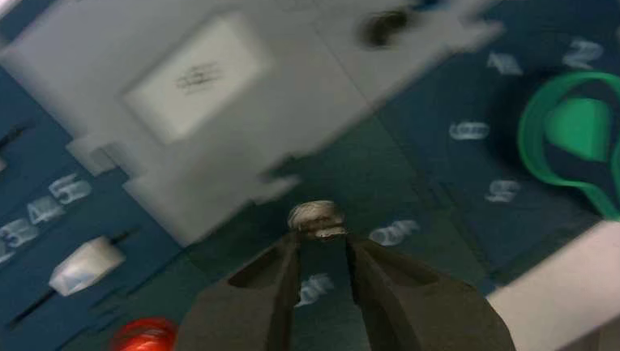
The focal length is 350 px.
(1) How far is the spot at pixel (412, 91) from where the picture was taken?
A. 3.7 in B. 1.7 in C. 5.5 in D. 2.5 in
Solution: C. 5.5 in
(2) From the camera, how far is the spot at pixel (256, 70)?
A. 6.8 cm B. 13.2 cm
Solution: B. 13.2 cm
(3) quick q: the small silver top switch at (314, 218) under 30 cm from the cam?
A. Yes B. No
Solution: A. Yes
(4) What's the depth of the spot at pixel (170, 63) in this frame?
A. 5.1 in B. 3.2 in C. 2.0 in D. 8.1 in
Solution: A. 5.1 in
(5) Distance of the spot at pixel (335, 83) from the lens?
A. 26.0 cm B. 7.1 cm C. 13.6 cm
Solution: C. 13.6 cm
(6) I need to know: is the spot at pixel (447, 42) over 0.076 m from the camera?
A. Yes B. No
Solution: A. Yes
